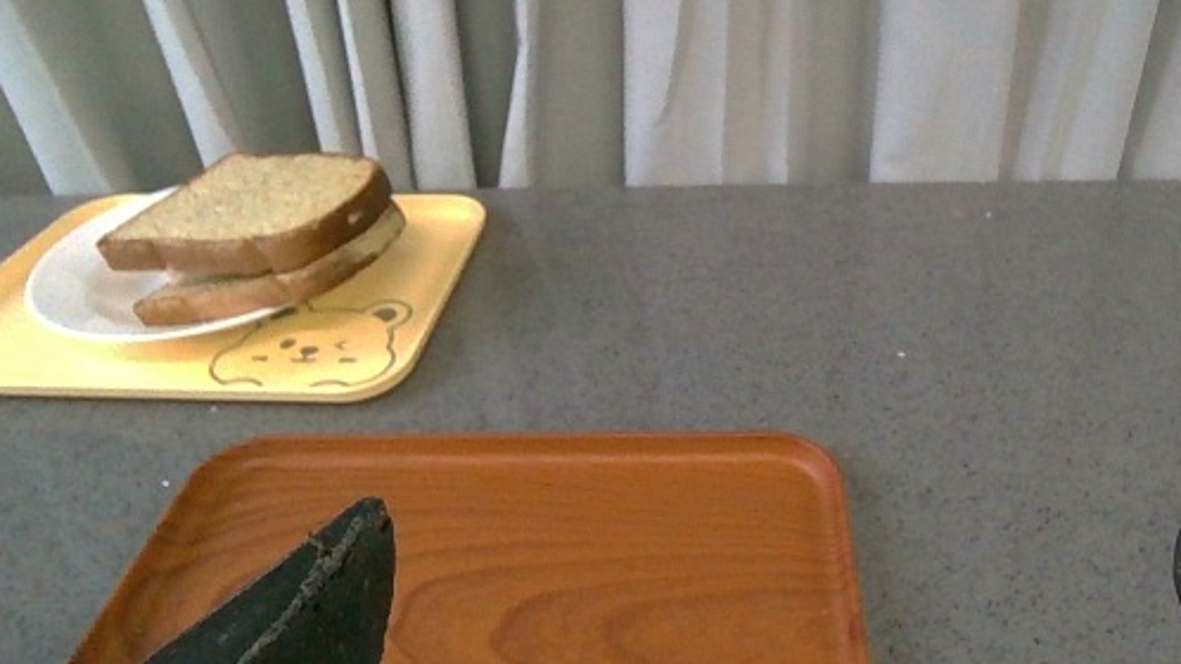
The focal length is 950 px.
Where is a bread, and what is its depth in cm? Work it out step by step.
Location: (193, 299)
Endpoints: (146, 323), (399, 233)
Size in pixels = sqrt((399 - 146)^2 + (323 - 233)^2) = 269 px
Physical size: about 15.0 cm
Distance from the camera = focal length * physical size / size in pixels = 950 * 15.0 / 269 = 53.0 cm
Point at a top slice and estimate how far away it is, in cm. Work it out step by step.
Location: (257, 212)
Endpoints: (138, 214), (380, 214)
Size in pixels = 380 - 138 = 242 px
Physical size: about 14.7 cm
Distance from the camera = focal length * physical size / size in pixels = 950 * 14.7 / 242 = 57.7 cm
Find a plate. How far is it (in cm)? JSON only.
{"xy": [81, 299], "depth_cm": 56.4}
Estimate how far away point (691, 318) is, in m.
0.569
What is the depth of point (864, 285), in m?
0.597
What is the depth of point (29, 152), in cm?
72.9
